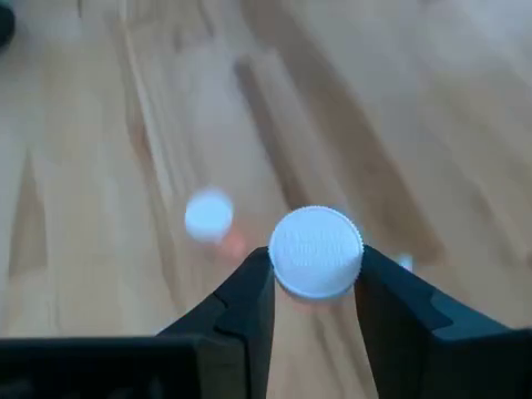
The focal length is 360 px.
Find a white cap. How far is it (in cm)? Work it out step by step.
Location: (315, 249)
Edges: (269, 253), (362, 253)
Span in pixels = 362 - 269 = 93 px
Real span: about 2.5 cm
Depth = focal length * real span / span in pixels = 360 * 2.5 / 93 = 9.7 cm
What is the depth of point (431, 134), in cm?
27.7
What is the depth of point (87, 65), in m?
0.347
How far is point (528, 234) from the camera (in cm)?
23.9
